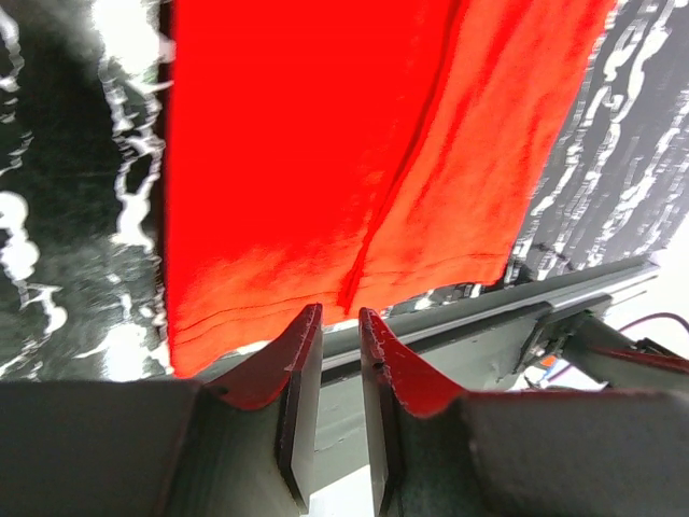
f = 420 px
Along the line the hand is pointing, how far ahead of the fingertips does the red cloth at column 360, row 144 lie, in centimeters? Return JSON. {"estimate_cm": 6.8}
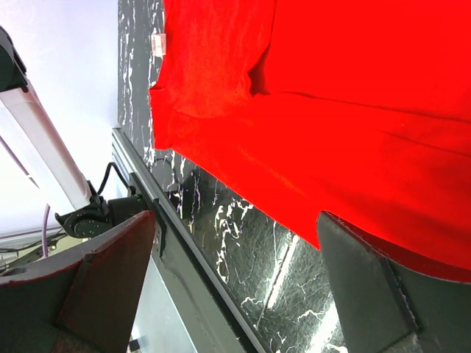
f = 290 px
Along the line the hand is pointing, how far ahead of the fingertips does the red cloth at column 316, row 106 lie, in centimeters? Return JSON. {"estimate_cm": 7.9}
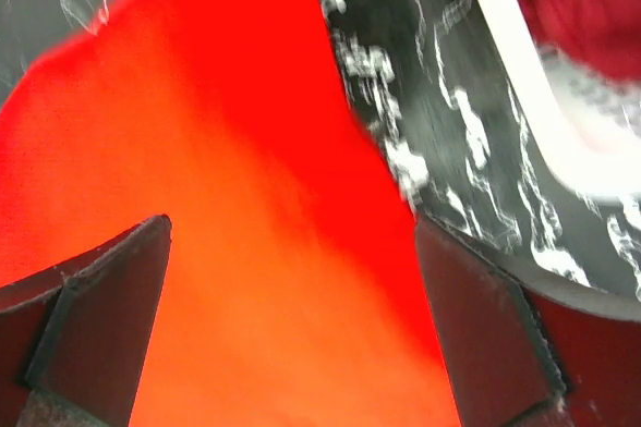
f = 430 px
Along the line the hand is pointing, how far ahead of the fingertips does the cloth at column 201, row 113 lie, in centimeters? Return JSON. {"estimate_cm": 15.7}
